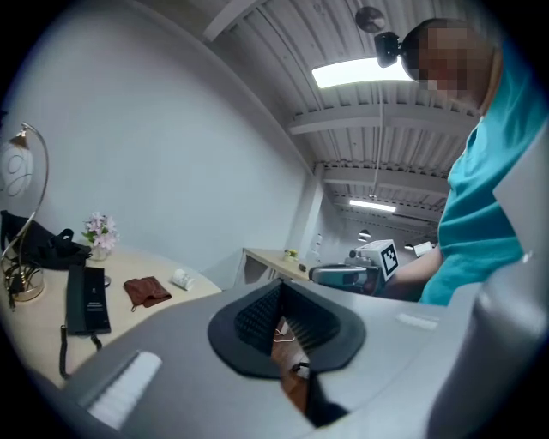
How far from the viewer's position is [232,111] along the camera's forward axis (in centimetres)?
113.1

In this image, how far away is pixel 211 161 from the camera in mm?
1139

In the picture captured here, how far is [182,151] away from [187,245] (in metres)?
0.874

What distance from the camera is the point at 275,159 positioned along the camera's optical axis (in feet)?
6.033

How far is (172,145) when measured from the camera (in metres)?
0.819

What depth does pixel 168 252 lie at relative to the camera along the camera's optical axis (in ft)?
3.140

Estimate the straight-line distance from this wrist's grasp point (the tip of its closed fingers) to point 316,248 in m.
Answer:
3.160

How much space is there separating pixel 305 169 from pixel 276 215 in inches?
47.76

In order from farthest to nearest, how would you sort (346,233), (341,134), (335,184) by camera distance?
(346,233) > (335,184) > (341,134)

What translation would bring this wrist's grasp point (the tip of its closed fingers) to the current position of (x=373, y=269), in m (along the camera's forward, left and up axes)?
(0.056, -0.140, -0.027)

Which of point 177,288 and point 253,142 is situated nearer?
point 177,288

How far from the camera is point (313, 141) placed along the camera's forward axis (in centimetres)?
217.4

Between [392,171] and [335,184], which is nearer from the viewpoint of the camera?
[392,171]

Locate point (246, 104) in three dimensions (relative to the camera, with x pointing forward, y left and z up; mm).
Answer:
(1231, 371, 1368)

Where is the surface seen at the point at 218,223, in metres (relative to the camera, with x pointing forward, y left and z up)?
(1.339, 0.647, -0.057)

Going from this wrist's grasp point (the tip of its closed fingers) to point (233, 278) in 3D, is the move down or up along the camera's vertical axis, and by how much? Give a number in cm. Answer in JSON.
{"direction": "down", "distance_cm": 77.6}

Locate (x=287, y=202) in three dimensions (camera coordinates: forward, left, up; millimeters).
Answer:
(2298, -182, 277)

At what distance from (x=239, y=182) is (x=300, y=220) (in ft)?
5.009

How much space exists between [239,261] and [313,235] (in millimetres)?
2059

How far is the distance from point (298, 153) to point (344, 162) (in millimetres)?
1064

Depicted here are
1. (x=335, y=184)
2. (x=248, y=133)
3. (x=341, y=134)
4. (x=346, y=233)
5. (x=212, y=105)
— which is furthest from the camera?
(x=346, y=233)

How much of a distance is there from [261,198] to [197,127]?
44.52 inches

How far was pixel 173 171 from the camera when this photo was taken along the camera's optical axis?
2.909 ft

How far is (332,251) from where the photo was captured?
4.629 metres

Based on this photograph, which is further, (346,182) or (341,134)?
(346,182)

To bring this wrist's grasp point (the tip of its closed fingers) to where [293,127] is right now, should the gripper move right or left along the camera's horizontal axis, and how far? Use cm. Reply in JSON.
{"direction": "right", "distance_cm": 22.7}

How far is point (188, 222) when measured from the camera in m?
1.077
